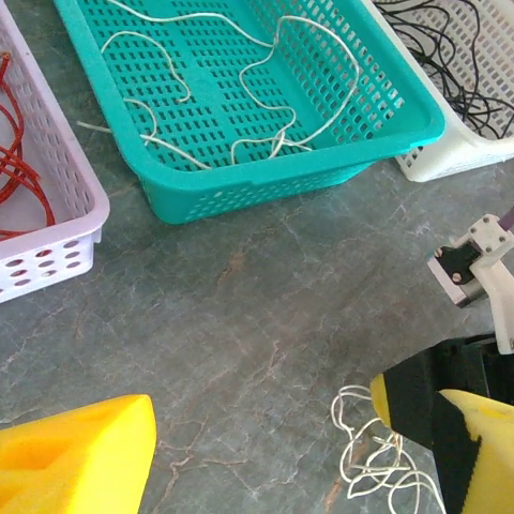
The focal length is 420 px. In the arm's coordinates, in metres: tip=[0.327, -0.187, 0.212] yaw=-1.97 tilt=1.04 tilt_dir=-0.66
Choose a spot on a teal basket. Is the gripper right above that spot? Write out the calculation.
Teal basket: pixel (391, 117)
Spot straight below the gripper: (165, 472)
Offset right in the picture ≈ 0.146 m
Offset up in the picture ≈ 0.280 m
Picture right, in the arm's axes = (cos(yaw), sin(yaw)) = (cos(-1.97), sin(-1.97)) = (-0.389, -0.921)
Picture up, in the arm's axes = (-sin(yaw), cos(yaw)) = (0.921, -0.389)
Move = offset right × picture right + offset up × picture up = 0.146 × (-0.389, -0.921) + 0.280 × (0.921, -0.389) = (0.201, -0.243) m
New position = tip + move = (0.327, -0.187) + (0.201, -0.243) = (0.528, -0.430) m
Distance to move = √(0.201² + (-0.243)²) = 0.315 m
Lined up (within 0.02 m)? 0.315 ≥ 0.02, so no
